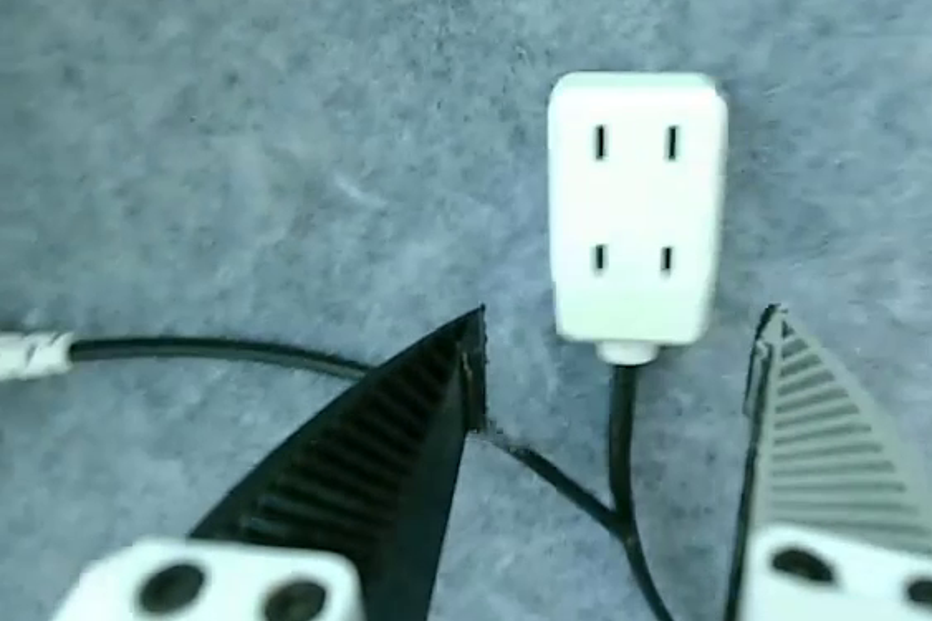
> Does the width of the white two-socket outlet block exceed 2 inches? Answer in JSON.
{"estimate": false}
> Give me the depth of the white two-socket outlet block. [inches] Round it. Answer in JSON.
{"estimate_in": 5}
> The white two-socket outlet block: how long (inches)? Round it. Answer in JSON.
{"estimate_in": 2}
